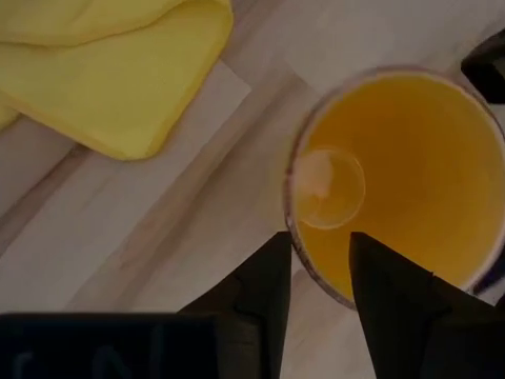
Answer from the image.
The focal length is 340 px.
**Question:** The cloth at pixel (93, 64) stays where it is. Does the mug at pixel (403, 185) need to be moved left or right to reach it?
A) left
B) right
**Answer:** A

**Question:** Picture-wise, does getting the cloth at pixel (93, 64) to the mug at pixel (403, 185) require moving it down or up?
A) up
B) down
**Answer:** B

